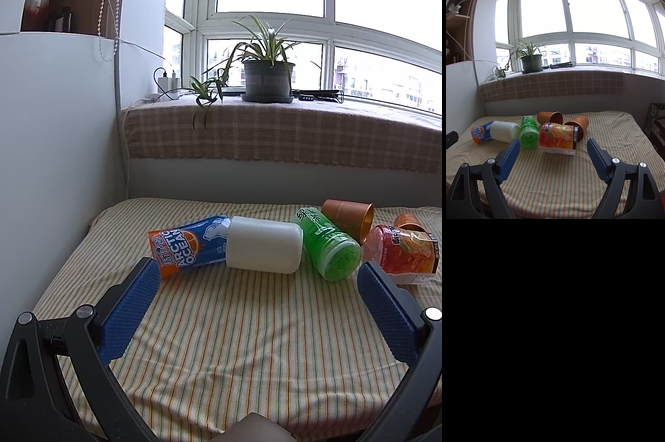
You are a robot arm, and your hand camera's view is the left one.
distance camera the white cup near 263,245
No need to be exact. 30 cm
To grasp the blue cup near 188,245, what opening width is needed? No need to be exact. 6 cm
